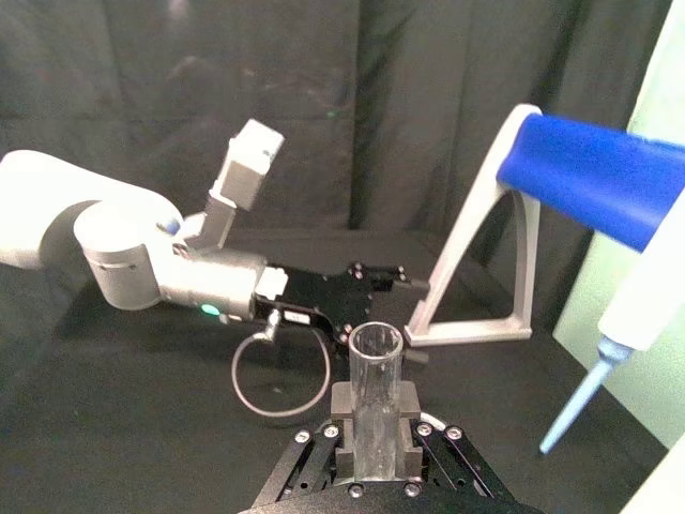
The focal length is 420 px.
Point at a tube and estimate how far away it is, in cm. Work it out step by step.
Position in the image: (375, 342)
Opposite edges: (351, 401), (398, 401)
Span in pixels = 398 - 351 = 47 px
Real span: about 1.5 cm
Depth = focal length * real span / span in pixels = 420 * 1.5 / 47 = 13.4 cm
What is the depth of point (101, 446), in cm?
34.7
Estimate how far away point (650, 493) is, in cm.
23.6
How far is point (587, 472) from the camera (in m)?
0.37
